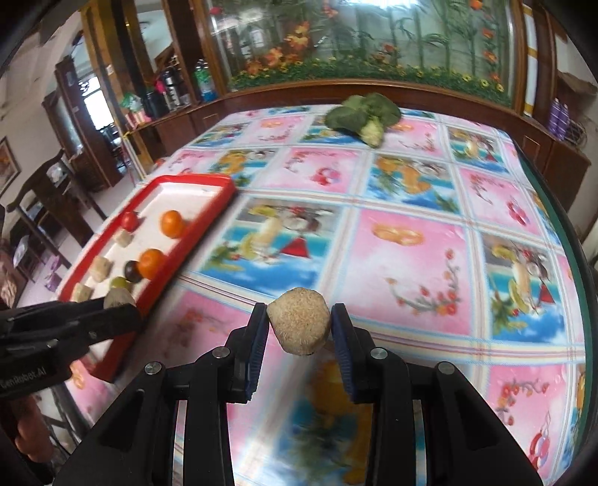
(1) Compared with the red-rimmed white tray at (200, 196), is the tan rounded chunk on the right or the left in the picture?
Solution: Right
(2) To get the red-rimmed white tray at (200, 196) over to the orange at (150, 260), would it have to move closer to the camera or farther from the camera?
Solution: Closer
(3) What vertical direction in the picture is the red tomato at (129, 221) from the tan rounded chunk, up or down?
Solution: Up
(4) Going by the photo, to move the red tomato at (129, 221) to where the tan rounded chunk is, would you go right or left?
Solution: Right
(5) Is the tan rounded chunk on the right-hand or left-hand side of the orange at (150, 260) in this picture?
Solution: Right
